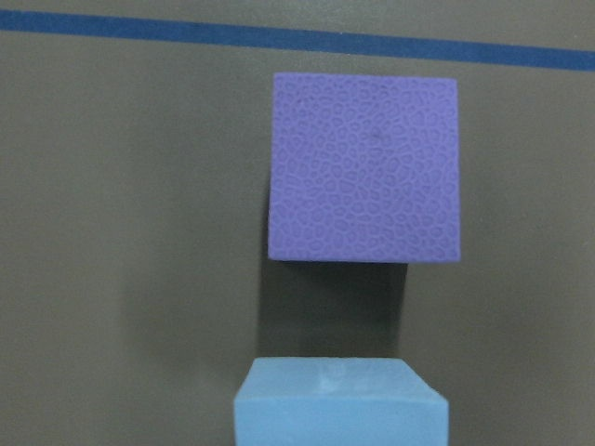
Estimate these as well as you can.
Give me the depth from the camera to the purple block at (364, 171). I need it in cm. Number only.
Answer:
13.7
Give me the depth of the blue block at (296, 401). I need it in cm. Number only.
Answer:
11.9
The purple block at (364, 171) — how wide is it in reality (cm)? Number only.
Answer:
6.0
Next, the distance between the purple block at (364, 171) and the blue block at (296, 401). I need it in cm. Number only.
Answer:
7.2
